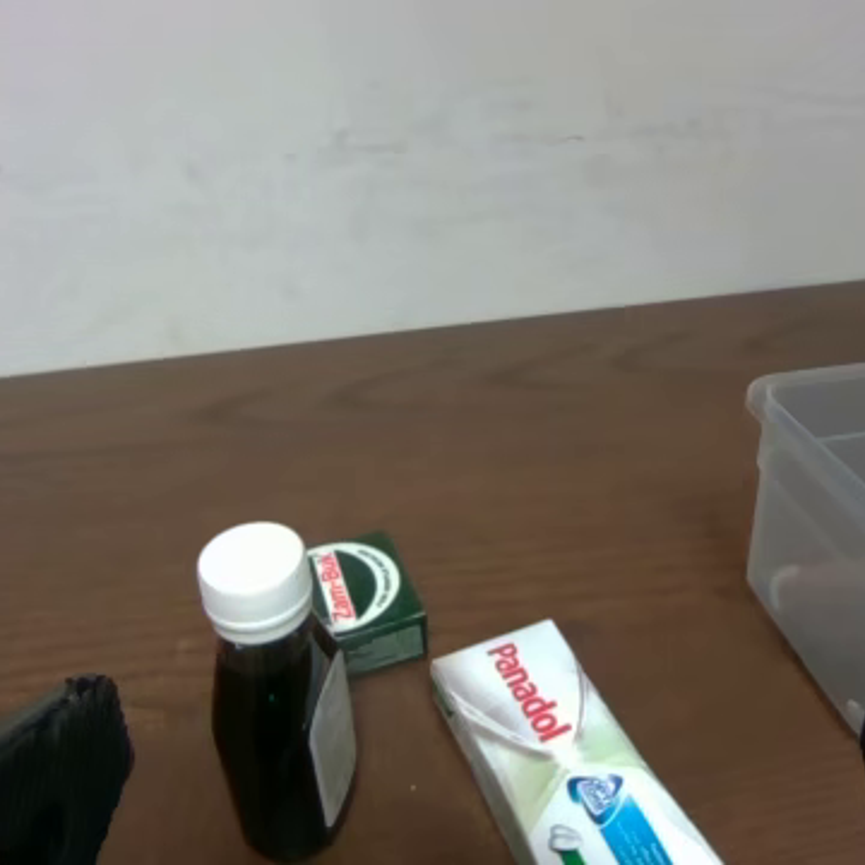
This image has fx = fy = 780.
Q1. Suppose a camera move to centre the white cap @ (255,573) is too small. Which side of centre will the white cap @ (255,573) still be on, left or right?
A1. Left.

Q2. In OpenGL-style texture coordinates with v = 0 at the bottom of the image, which has the smaller v, the bottle @ (282,722) or the white cap @ (255,573)?
A2. The bottle.

